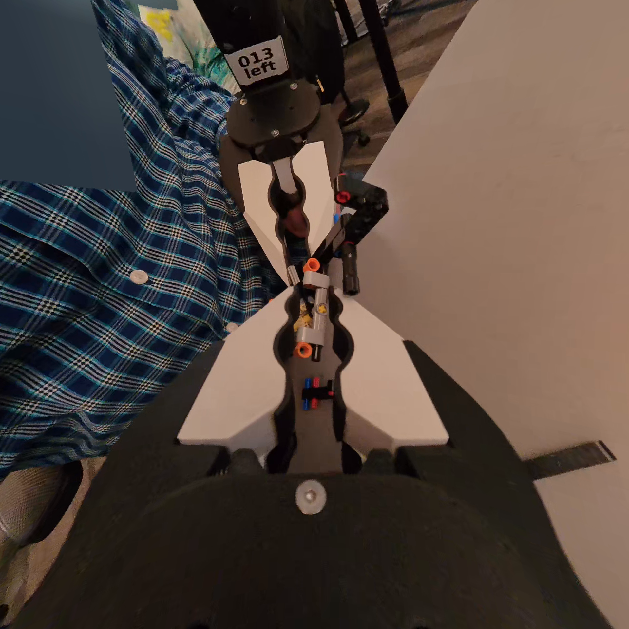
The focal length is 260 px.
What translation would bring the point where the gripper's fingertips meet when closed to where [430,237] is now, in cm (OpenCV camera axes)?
(9.6, -4.9, 6.6)

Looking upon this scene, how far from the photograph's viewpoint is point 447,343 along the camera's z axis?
17.3 cm

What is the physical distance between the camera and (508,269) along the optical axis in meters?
0.174

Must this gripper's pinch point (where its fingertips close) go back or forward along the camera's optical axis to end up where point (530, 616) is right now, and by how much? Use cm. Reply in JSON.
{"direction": "back", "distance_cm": 11.5}

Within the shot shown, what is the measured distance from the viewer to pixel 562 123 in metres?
0.201

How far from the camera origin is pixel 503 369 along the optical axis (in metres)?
0.150

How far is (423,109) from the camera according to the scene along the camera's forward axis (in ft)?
1.006

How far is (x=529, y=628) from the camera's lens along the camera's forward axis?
36 millimetres

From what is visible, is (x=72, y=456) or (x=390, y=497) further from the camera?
(x=72, y=456)

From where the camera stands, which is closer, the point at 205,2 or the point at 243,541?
the point at 243,541

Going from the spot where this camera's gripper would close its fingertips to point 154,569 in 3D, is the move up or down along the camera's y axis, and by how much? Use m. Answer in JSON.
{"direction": "down", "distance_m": 0.054}

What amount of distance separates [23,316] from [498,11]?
0.548m

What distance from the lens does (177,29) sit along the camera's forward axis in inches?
47.15

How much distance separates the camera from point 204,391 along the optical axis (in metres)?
0.075

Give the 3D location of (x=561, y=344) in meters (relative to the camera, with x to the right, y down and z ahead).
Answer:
(0.132, 0.016, 0.141)

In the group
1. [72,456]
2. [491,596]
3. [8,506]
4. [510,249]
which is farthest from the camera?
[8,506]

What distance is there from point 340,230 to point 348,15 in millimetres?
3306

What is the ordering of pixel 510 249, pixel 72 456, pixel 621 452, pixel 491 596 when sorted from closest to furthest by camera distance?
pixel 491 596, pixel 621 452, pixel 510 249, pixel 72 456

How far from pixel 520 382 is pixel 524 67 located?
30.3 cm

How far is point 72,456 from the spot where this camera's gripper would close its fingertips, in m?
0.242

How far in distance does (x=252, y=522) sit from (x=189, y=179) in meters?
0.273

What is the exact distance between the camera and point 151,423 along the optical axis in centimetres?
6.6

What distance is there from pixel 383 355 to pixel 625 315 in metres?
0.141

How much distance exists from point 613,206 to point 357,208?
168mm

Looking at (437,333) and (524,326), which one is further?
(437,333)

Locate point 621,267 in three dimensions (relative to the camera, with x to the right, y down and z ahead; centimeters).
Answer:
(16.6, -2.5, 14.2)

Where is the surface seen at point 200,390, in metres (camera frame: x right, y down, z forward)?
(-0.032, 0.022, 0.075)
